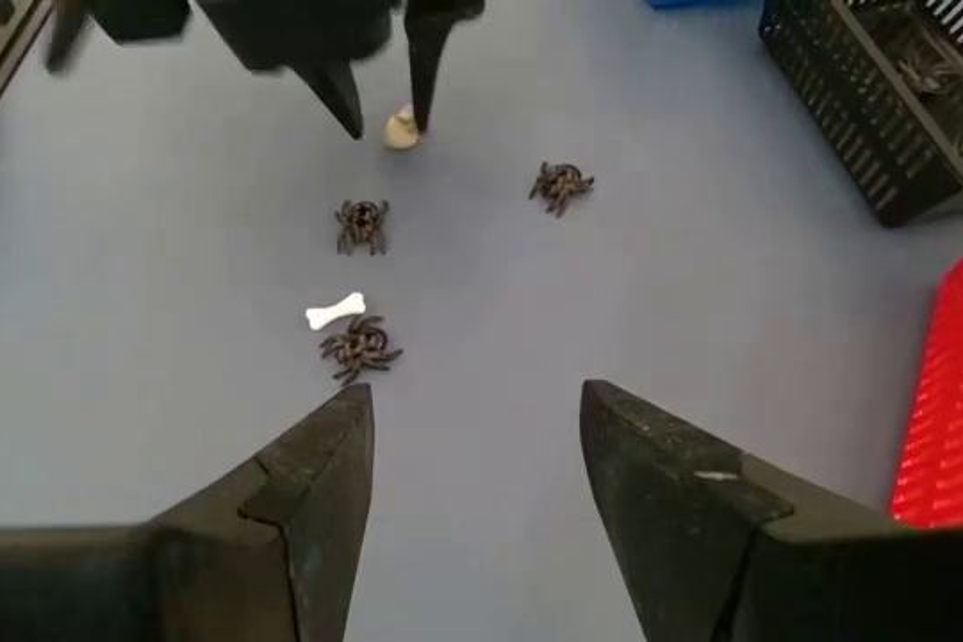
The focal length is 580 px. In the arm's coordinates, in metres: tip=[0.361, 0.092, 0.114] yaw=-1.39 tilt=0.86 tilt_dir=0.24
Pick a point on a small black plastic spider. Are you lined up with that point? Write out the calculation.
Small black plastic spider: at (357, 346)
Where the gripper would land if lowered straight down: (470, 520)
Offset right in the image ≈ -0.044 m
Offset up in the image ≈ 0.069 m
Image right, in the arm's axes = (cos(yaw), sin(yaw)) = (cos(-1.39), sin(-1.39)) = (0.180, -0.984)
Image up, in the arm's axes = (-sin(yaw), cos(yaw)) = (0.984, 0.180)
Move = offset right · image right + offset up · image up = -0.044 · (0.180, -0.984) + 0.069 · (0.984, 0.180) = (0.060, 0.056) m
New position = tip + move = (0.361, 0.092) + (0.060, 0.056) = (0.421, 0.148) m
Distance to move = √(0.060² + 0.056²) = 0.082 m
Lined up (within 0.02 m)? 0.082 ≥ 0.02, so no
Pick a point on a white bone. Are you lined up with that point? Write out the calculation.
White bone: at (321, 314)
Where the gripper would land if lowered straight down: (470, 520)
Offset right in the image ≈ -0.060 m
Offset up in the image ≈ 0.083 m
Image right, in the arm's axes = (cos(yaw), sin(yaw)) = (cos(-1.39), sin(-1.39)) = (0.180, -0.984)
Image up, in the arm's axes = (-sin(yaw), cos(yaw)) = (0.984, 0.180)
Move = offset right · image right + offset up · image up = -0.060 · (0.180, -0.984) + 0.083 · (0.984, 0.180) = (0.071, 0.074) m
New position = tip + move = (0.361, 0.092) + (0.071, 0.074) = (0.432, 0.166) m
Distance to move = √(0.071² + 0.074²) = 0.103 m
Lined up (within 0.02 m)? 0.103 ≥ 0.02, so no
